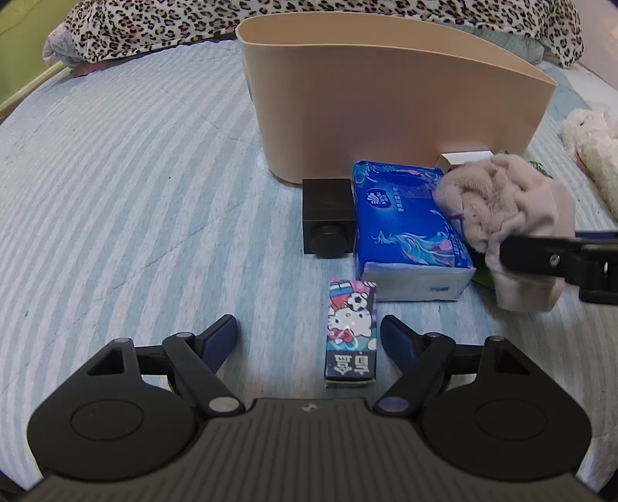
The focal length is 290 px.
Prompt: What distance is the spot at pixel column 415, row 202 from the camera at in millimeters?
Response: ~165 millimetres.

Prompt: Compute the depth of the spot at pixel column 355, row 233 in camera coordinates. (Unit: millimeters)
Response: ~169 millimetres.

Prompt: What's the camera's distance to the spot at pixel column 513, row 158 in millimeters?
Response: ~125 millimetres.

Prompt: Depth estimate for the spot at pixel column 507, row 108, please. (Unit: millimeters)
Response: ~175 millimetres.

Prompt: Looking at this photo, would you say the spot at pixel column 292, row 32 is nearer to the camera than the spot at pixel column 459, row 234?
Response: Nope.

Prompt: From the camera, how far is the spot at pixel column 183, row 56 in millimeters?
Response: ~467 millimetres.

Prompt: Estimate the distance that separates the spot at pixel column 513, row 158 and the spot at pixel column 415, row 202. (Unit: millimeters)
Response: ~67 millimetres.

